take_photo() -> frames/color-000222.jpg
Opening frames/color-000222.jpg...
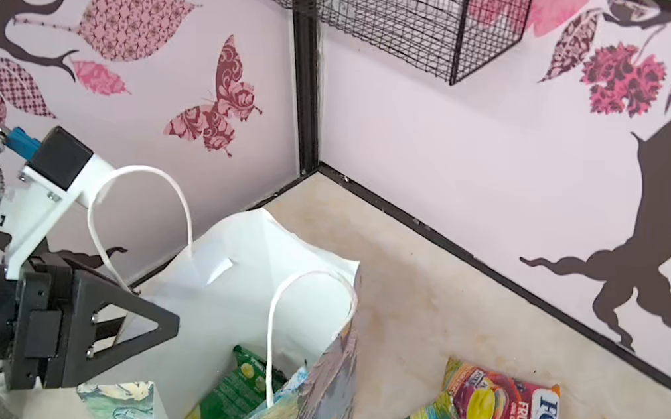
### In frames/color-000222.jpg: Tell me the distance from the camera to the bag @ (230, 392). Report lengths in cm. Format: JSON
{"answer_cm": 46.4}

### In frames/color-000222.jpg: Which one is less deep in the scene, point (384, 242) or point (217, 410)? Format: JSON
{"answer": "point (217, 410)"}

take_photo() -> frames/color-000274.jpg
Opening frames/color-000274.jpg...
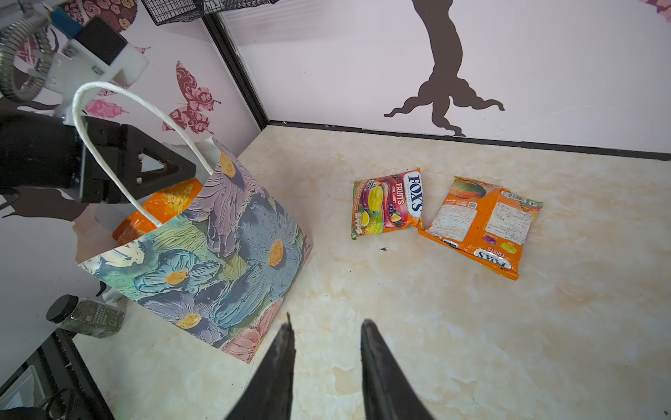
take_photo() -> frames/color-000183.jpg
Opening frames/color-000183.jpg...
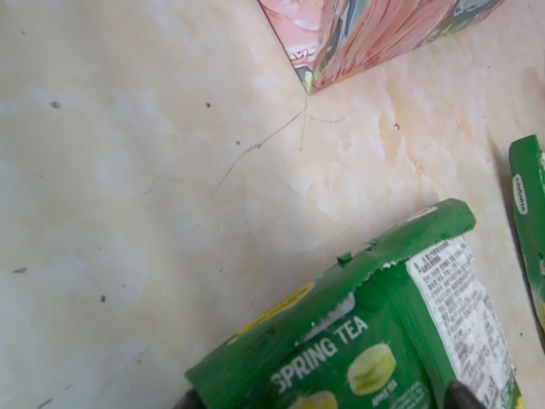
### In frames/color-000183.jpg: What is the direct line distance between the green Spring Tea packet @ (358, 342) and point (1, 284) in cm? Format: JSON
{"answer_cm": 9.8}

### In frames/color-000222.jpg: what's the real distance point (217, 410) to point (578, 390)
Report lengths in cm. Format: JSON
{"answer_cm": 46.0}

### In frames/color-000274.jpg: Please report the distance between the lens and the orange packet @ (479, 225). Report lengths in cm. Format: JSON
{"answer_cm": 35.8}

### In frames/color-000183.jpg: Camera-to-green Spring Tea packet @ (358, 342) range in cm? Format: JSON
{"answer_cm": 9.1}

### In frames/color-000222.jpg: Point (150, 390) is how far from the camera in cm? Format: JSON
{"answer_cm": 27.6}

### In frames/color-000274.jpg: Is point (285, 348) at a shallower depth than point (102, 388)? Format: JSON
{"answer": true}

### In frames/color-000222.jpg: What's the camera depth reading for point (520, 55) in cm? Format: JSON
{"answer_cm": 60.0}

